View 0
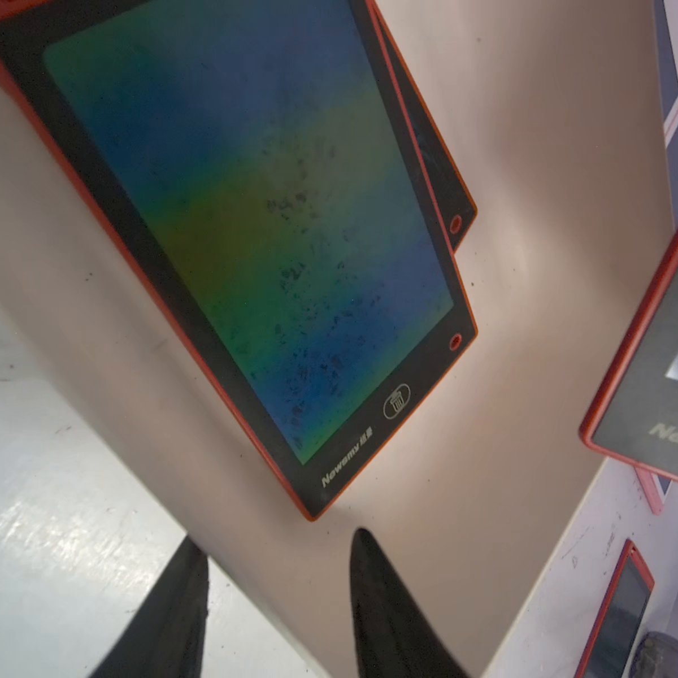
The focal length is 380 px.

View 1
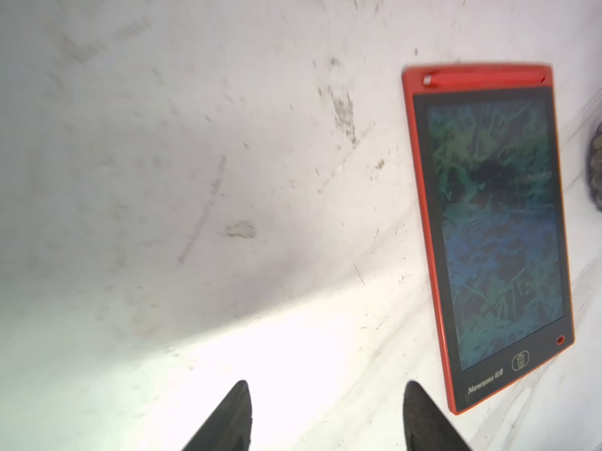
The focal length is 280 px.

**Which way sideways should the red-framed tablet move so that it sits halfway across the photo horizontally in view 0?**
right

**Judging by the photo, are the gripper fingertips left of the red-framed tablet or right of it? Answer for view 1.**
left

